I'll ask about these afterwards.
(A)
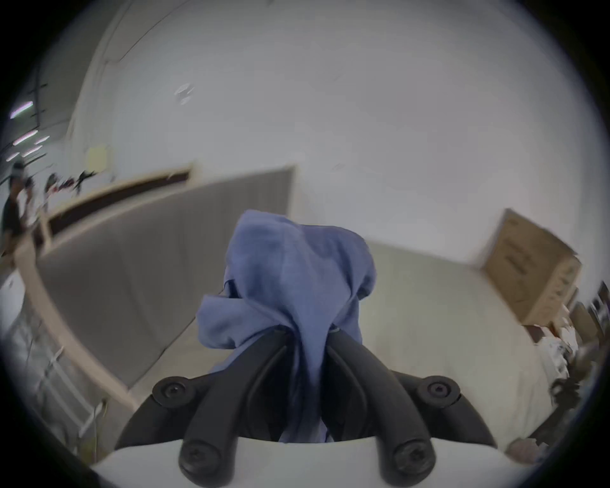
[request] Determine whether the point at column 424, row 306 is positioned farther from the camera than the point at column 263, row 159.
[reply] No
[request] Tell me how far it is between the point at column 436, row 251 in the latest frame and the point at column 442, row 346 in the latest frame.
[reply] Estimated: 76.4 cm.
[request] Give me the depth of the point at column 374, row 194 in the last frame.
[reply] 98.8 cm.
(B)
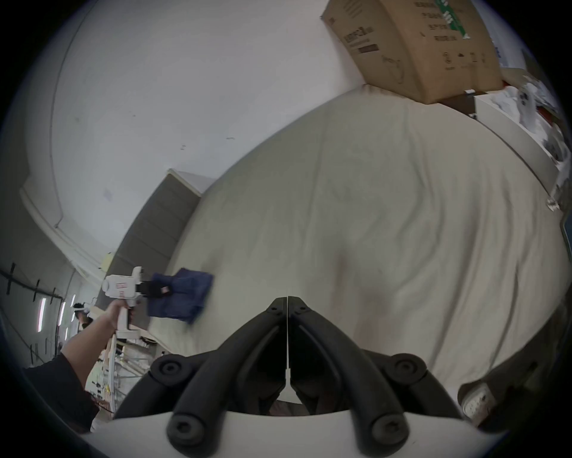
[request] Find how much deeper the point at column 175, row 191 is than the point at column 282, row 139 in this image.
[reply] I'd say 37.2 cm.
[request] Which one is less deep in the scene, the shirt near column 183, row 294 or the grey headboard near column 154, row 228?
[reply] Should be the shirt.
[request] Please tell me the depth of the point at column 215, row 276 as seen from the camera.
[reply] It's 44.0 cm away.
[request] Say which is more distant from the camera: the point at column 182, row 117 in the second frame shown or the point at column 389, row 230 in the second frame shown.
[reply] The farther one is the point at column 182, row 117 in the second frame shown.
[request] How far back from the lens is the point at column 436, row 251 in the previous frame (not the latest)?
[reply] About 99.5 cm from the camera.
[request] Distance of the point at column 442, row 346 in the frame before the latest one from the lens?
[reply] Somewhere near 42.0 cm.
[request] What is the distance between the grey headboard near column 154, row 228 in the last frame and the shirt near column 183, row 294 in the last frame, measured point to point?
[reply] It comes to 77.4 cm.
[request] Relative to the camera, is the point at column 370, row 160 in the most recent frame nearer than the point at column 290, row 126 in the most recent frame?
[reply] Yes
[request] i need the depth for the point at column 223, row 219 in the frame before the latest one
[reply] About 53.8 cm.
